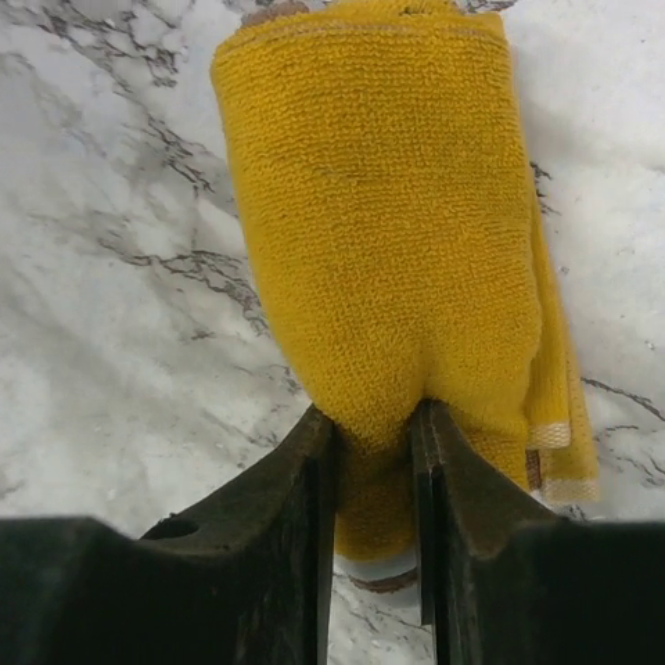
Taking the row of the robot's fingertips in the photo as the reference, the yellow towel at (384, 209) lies above it.
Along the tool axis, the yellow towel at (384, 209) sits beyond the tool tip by 9 mm.
